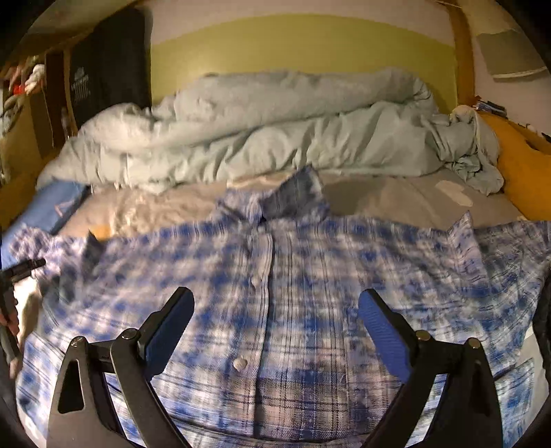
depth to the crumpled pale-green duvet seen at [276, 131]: 18.1 in
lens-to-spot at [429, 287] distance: 7.9 in
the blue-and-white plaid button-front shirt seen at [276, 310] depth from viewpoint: 8.6 in
